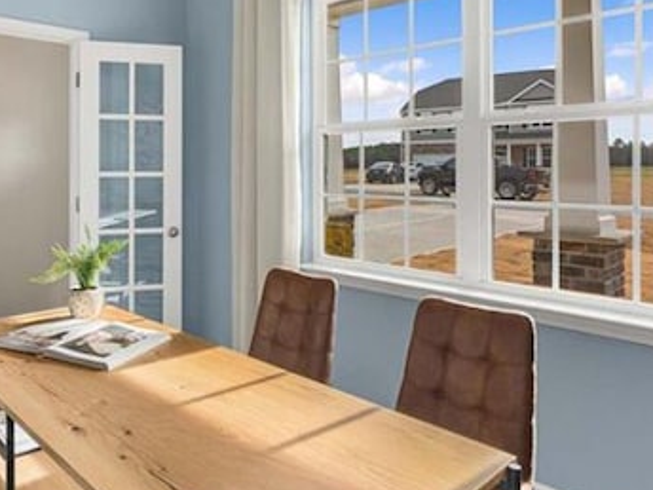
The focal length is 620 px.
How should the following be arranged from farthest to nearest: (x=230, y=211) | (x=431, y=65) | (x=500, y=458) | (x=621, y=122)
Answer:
(x=230, y=211)
(x=431, y=65)
(x=621, y=122)
(x=500, y=458)

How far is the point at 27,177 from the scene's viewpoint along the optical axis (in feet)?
16.6

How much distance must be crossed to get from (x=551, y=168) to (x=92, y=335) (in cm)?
190

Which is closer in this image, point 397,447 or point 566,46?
point 397,447

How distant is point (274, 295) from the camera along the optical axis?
7.61ft

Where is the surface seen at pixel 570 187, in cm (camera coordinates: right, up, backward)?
(94, 23, -262)

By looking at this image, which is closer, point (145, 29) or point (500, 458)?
point (500, 458)

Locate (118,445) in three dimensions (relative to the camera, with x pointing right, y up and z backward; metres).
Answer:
(-0.42, -0.41, -1.21)

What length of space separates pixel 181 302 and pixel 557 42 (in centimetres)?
261

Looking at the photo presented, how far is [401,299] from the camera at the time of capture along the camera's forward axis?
9.91 ft

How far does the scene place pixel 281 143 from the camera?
11.1 feet

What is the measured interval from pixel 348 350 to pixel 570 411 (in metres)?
1.08

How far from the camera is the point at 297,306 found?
2246mm

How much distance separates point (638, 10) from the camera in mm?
2407

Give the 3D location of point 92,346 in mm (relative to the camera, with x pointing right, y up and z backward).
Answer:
(-699, -304, -1778)

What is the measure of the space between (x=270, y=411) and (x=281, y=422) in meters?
0.07

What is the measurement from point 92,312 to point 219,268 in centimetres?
187

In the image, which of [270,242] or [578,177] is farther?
[270,242]

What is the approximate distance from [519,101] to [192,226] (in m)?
2.24

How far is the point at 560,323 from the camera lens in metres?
2.50

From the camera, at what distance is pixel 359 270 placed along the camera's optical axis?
3.28m

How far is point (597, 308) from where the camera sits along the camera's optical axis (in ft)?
8.26

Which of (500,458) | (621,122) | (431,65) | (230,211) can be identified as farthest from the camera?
(230,211)
